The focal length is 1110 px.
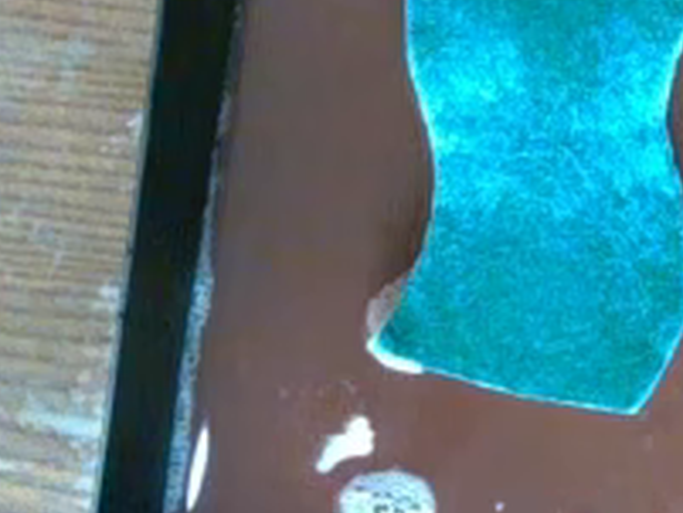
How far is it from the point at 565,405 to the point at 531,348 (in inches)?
1.27

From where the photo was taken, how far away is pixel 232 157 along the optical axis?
0.905 ft

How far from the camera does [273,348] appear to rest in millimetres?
283

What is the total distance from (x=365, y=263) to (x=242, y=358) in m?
0.04

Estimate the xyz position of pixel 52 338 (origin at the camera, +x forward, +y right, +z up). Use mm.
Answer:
(301, -70, -20)

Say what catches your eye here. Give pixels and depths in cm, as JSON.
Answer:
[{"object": "reddish-brown tray", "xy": [191, 130], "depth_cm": 26.2}, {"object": "teal sponge", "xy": [545, 130], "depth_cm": 24.0}]

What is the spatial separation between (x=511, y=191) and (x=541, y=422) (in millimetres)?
65

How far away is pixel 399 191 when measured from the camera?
0.887ft

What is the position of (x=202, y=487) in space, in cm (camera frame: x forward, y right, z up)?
(29.4, -3.3, -5.8)

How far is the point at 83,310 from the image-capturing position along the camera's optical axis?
0.979 ft

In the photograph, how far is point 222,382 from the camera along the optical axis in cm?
28.7

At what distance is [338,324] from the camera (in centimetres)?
28.0

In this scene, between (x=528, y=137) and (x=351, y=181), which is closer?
(x=528, y=137)

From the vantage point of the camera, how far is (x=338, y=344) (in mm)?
281

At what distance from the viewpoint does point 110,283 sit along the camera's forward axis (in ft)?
0.97

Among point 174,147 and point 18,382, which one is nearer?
point 174,147

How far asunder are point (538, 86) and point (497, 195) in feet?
0.09
